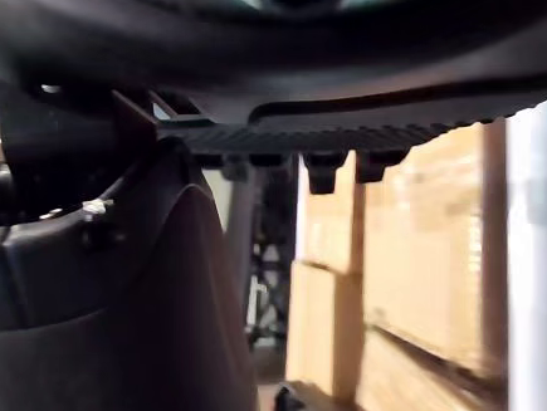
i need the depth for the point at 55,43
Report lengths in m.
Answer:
0.051
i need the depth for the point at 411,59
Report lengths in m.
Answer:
0.053
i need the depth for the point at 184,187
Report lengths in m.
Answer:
0.069
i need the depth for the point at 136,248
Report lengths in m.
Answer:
0.058
